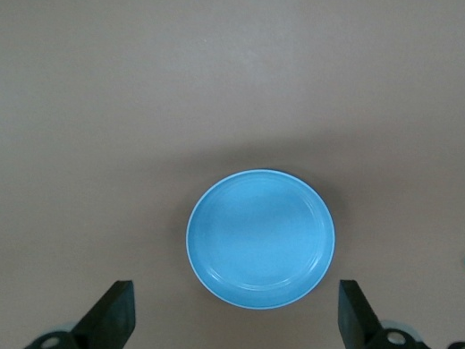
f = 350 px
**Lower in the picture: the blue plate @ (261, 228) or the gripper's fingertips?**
The gripper's fingertips

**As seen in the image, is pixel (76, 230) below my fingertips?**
Nope

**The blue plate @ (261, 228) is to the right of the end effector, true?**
Yep

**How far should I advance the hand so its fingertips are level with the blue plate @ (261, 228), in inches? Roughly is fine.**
12

